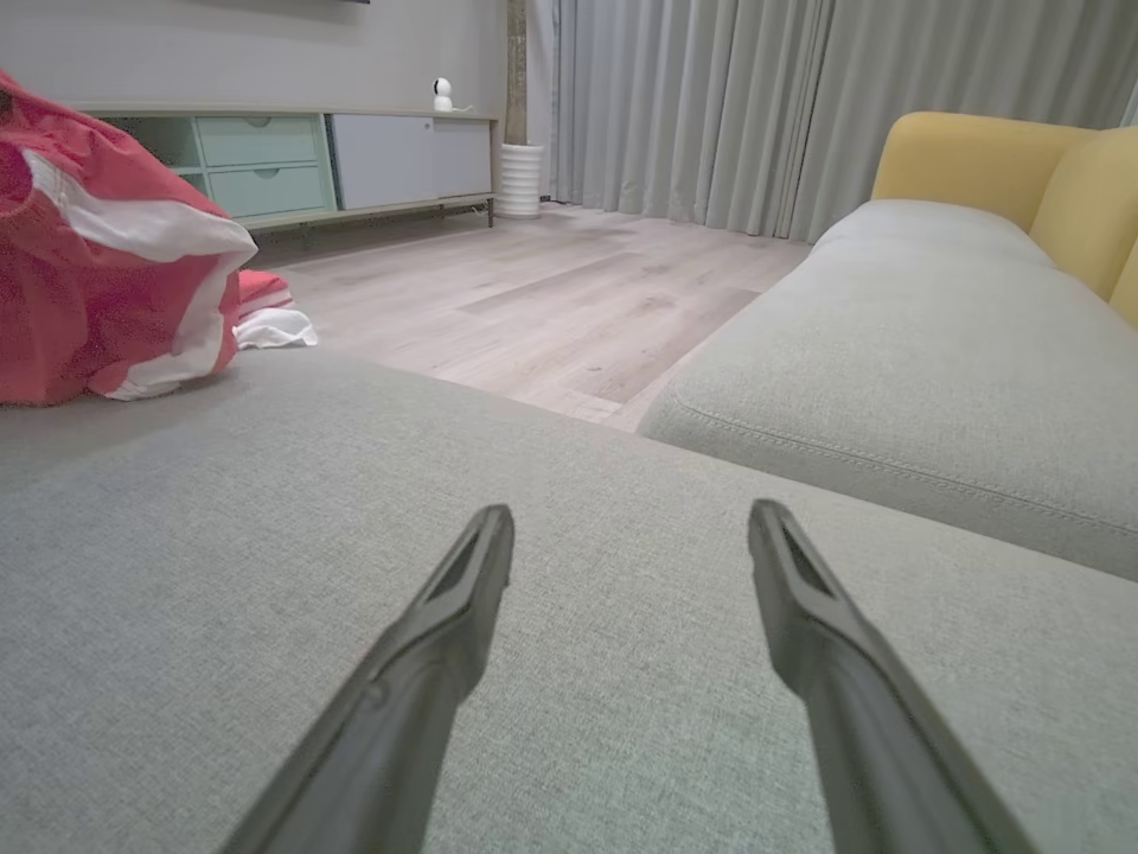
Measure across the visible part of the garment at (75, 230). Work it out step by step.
Actual span ≈ 15.7 cm
Endpoints: (75, 110), (75, 396)
Apparent span = 396 - 110 = 286 px
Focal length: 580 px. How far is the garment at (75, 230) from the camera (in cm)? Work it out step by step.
Distance from the camera = focal length · actual span / apparent span = 580 · 15.7 / 286 = 31.8 cm
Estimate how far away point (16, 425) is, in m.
0.315
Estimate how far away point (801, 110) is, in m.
3.084
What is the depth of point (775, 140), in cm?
320.1
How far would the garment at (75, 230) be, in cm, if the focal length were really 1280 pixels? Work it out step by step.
Distance from the camera = focal length · actual span / apparent span = 1280 · 15.7 / 286 = 70.3 cm
